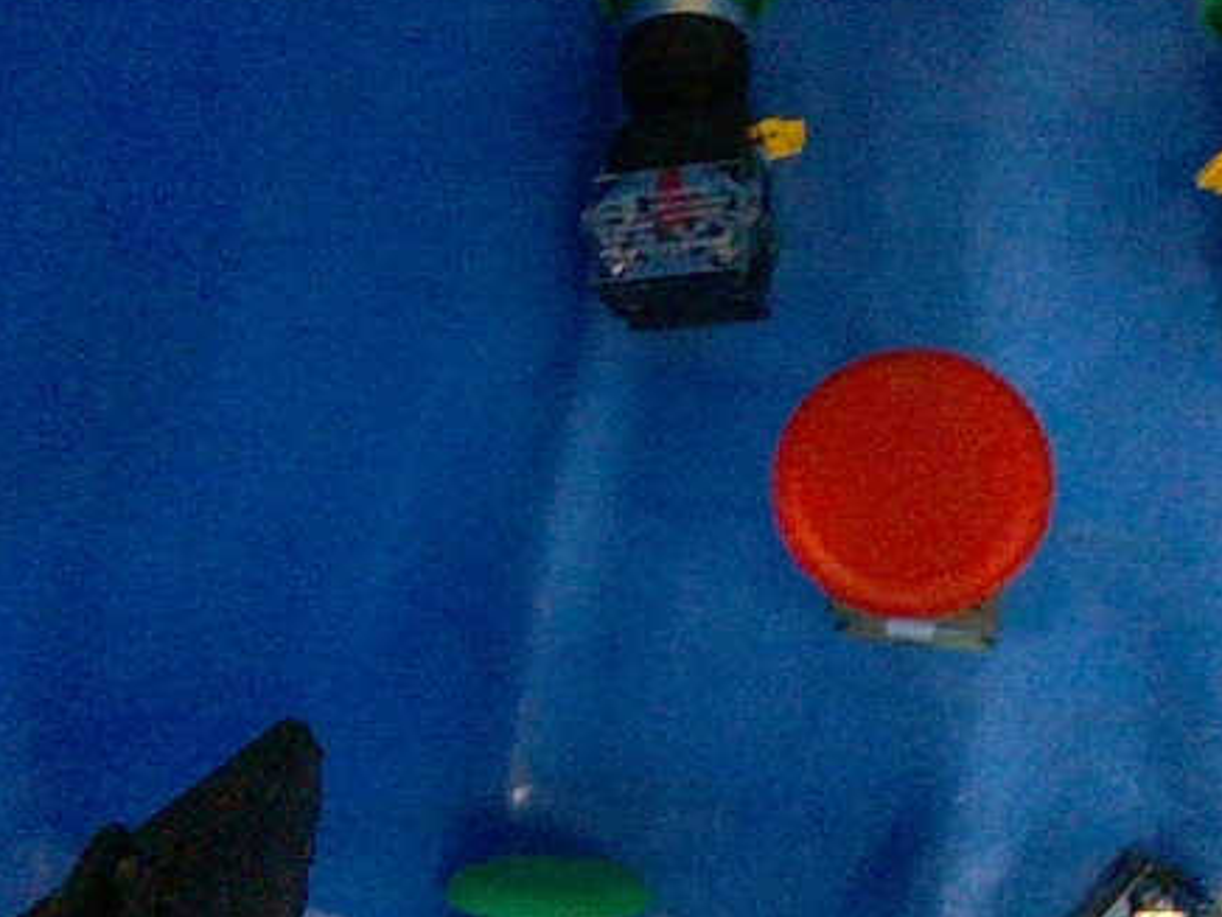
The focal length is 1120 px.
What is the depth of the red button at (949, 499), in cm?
15.0
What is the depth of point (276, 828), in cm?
9.0
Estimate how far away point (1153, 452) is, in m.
0.21
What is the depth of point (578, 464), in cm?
23.5
